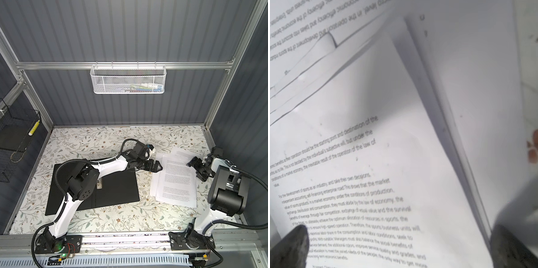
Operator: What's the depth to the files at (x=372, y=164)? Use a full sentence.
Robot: Along the camera's viewing axis, the files at (x=372, y=164) are 12.3 cm out.
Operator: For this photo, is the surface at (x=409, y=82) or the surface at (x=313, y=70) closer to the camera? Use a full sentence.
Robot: Looking at the surface at (x=409, y=82) and the surface at (x=313, y=70), the camera sits closer to the surface at (x=409, y=82).
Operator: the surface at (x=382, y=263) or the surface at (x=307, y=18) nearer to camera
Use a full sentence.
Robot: For the surface at (x=382, y=263) versus the surface at (x=307, y=18), closer to the camera is the surface at (x=307, y=18).
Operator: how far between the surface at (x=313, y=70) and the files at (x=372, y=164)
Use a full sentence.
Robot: The direct distance between the surface at (x=313, y=70) and the files at (x=372, y=164) works out to 6.7 cm.
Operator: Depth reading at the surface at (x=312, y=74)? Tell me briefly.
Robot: The surface at (x=312, y=74) is at a depth of 12.7 cm.
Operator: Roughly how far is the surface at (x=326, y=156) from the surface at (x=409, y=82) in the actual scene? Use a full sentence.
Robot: The surface at (x=326, y=156) and the surface at (x=409, y=82) are 8.3 cm apart.
